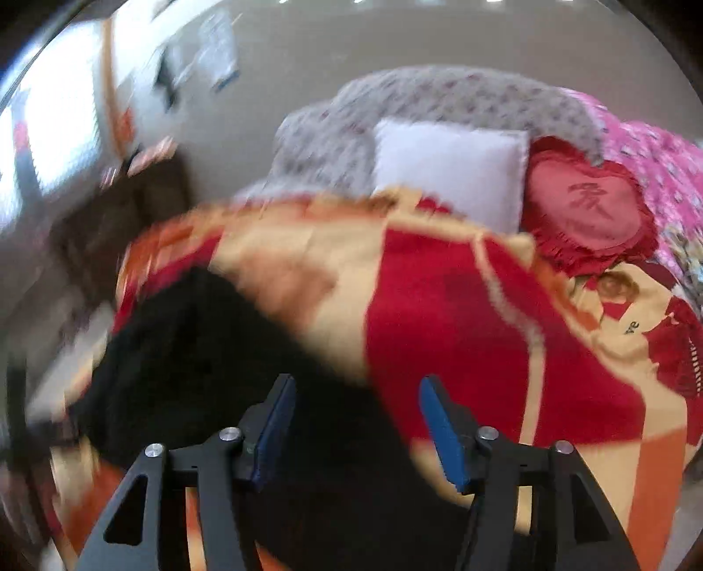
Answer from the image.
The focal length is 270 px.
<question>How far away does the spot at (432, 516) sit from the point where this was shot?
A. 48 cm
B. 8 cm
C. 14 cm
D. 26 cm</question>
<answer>C.</answer>
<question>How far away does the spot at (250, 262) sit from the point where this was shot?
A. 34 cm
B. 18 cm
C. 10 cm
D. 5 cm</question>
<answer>A.</answer>
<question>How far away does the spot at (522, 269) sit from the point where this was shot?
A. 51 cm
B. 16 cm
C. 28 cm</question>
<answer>C.</answer>
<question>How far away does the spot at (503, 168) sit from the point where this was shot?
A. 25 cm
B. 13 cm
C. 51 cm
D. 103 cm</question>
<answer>C.</answer>
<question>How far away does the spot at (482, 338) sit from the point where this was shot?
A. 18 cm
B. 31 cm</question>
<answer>A.</answer>
